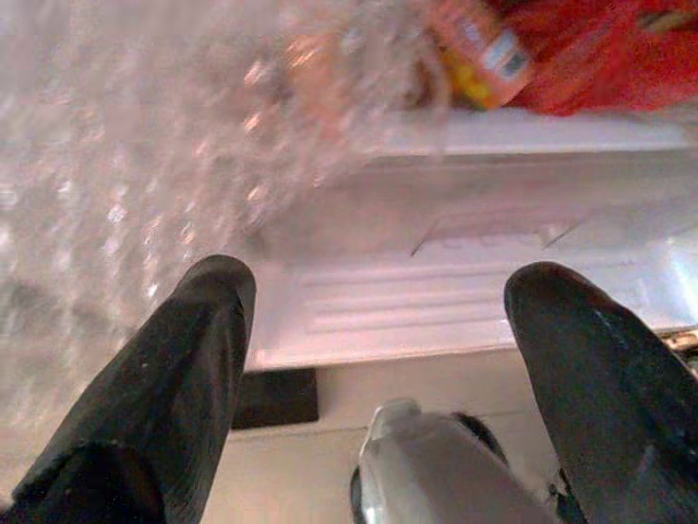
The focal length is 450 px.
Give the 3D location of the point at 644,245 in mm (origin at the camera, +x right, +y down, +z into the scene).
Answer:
(394, -21, 598)

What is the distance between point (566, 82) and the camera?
0.289 m

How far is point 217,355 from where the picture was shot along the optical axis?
7.3cm

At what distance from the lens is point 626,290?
0.577 m

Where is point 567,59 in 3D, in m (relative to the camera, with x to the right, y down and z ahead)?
(0.138, -0.129, 0.284)

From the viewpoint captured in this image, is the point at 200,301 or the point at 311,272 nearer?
the point at 200,301

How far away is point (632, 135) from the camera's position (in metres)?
0.301

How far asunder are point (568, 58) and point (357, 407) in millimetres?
462

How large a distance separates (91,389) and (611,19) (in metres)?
0.331

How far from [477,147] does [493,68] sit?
0.048 meters

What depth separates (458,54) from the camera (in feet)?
0.845

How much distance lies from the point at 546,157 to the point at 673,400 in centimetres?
28.7

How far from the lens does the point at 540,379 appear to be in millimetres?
89

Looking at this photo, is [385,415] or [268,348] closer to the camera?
[385,415]

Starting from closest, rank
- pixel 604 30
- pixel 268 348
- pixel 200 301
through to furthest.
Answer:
pixel 200 301
pixel 604 30
pixel 268 348

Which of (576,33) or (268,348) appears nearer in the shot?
(576,33)

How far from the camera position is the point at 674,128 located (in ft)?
0.993

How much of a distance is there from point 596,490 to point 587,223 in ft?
1.657

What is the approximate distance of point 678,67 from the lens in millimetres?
274

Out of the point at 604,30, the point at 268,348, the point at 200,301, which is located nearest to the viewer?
the point at 200,301

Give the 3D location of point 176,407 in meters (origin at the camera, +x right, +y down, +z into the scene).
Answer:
(-0.024, 0.020, 0.060)

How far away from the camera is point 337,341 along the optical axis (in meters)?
0.523

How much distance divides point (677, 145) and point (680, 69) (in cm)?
5.7
